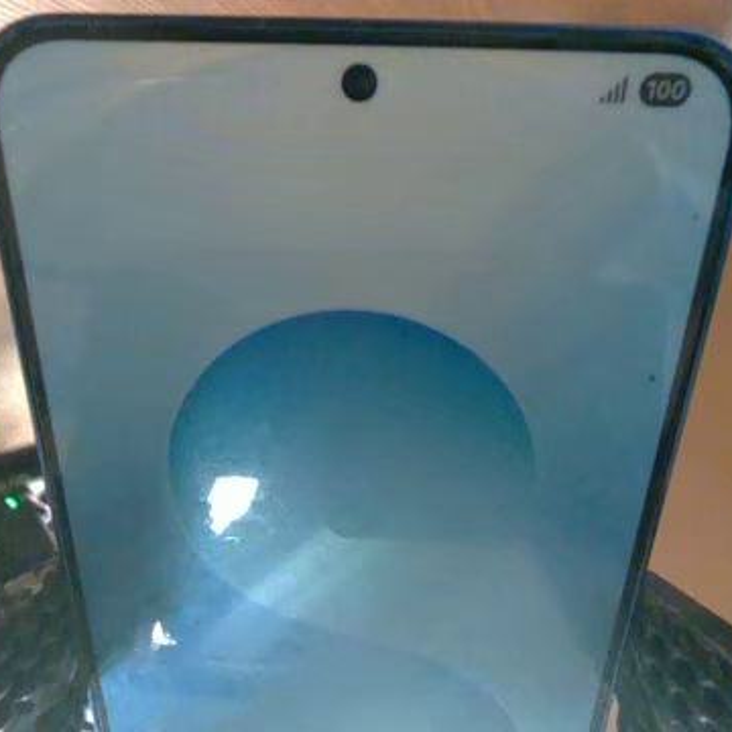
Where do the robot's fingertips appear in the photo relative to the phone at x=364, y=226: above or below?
In the photo, the robot's fingertips are below the phone at x=364, y=226.
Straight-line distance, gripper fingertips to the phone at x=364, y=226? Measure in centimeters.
The fingertips are 5.6 centimeters from the phone at x=364, y=226.
